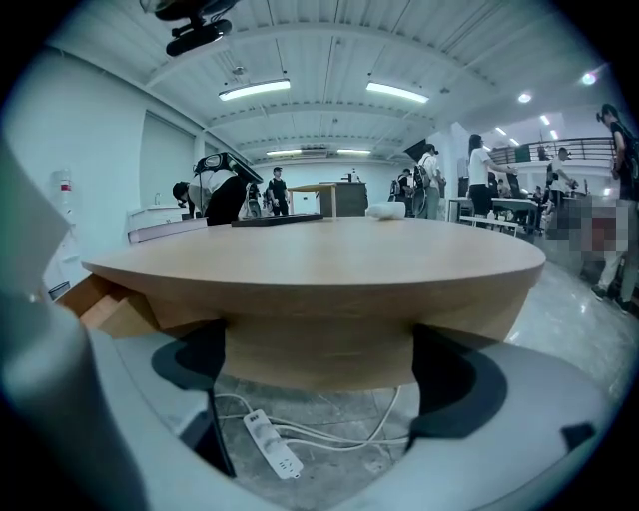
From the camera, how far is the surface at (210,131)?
263 centimetres

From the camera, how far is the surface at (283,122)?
316 centimetres

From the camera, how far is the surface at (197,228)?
47 centimetres

